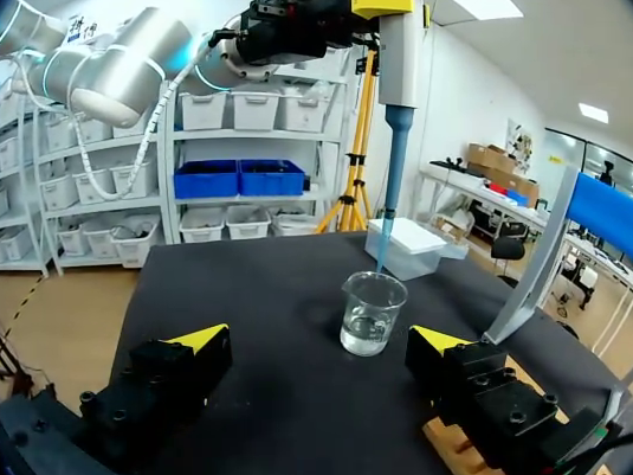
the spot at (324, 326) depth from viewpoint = 305 mm
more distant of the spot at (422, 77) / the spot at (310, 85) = The spot at (422, 77)
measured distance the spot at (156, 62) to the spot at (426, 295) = 518 mm
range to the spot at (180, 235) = 1543 mm
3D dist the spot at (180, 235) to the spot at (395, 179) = 1691 mm
